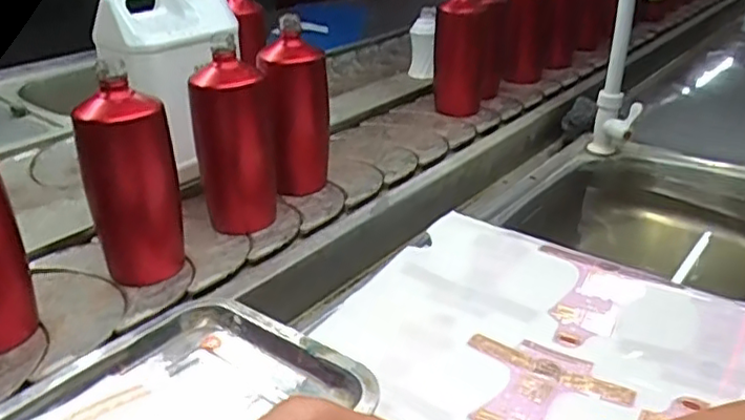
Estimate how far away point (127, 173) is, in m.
0.601
